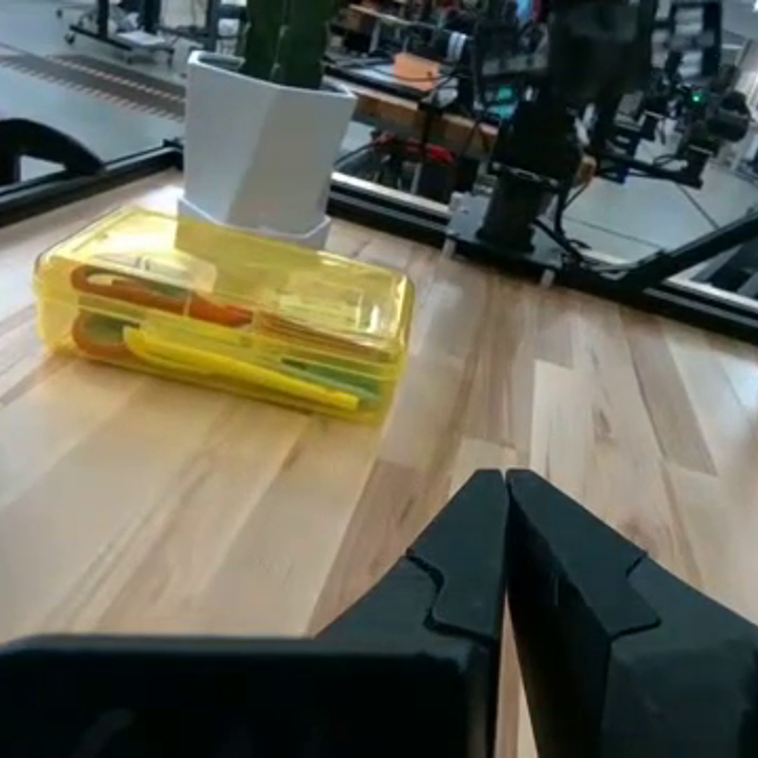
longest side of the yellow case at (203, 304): 19.9 cm
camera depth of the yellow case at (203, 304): 37.2 cm
